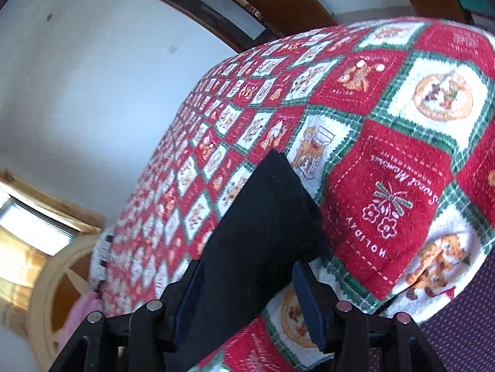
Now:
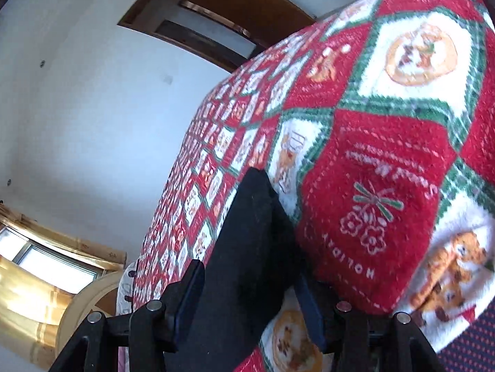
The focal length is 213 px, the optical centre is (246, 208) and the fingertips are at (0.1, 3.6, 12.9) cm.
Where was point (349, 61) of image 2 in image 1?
[382, 80]
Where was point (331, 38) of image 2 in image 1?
[365, 52]
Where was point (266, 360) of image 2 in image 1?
[271, 327]
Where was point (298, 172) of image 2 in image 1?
[326, 163]
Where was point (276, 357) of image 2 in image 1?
[285, 323]
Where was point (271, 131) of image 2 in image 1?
[291, 120]
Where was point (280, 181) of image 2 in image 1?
[301, 167]
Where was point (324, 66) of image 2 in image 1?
[356, 76]
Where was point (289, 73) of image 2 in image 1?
[315, 70]
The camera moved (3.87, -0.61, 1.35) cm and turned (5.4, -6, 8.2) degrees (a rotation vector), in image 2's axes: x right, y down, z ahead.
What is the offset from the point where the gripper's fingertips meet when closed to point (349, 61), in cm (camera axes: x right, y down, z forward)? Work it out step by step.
Match in image 1: (382, 80)
Lens distortion: too large to triangulate
Depth: about 11.5 cm
Right of the camera: about 7.5 cm
Down from the camera: about -10.9 cm
From the fingertips = (right, down, depth) - fingertips = (7.5, -10.9, 11.5) - (0.1, 3.6, 12.9) = (7.4, -14.5, -1.4) cm
Is that point where the fingertips would close? no
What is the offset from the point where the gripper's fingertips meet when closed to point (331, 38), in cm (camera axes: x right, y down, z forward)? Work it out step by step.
Match in image 1: (365, 52)
Lens distortion: too large to triangulate
Depth: about 15.1 cm
Right of the camera: about 8.5 cm
Down from the camera: about -17.2 cm
From the fingertips = (right, down, depth) - fingertips = (8.5, -17.2, 15.1) - (0.1, 3.6, 12.9) = (8.4, -20.8, 2.2) cm
Is that point where the fingertips would close? no
